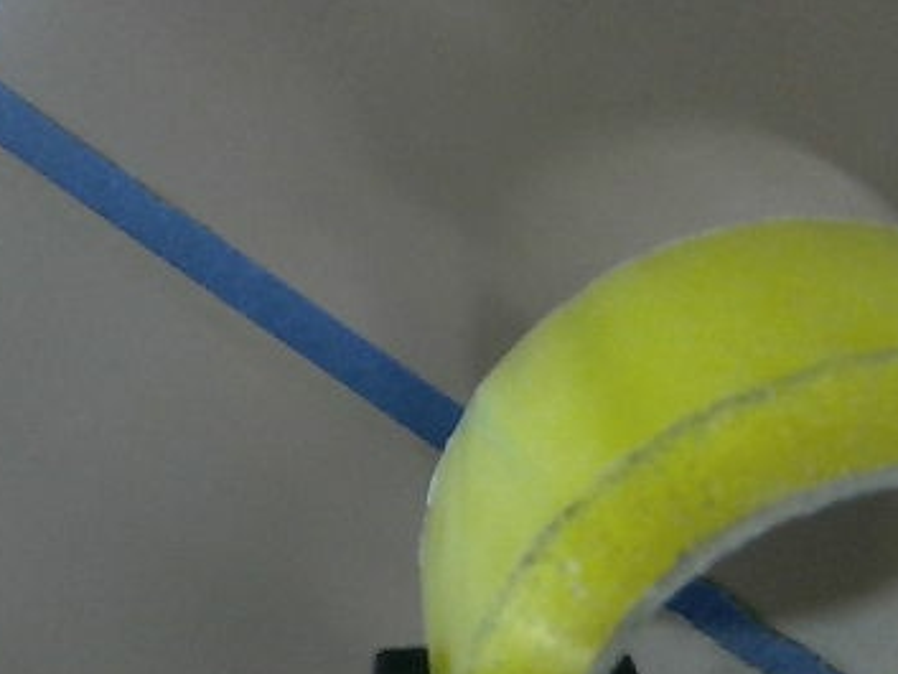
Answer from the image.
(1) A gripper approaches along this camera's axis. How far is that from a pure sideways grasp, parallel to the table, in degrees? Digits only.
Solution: 71
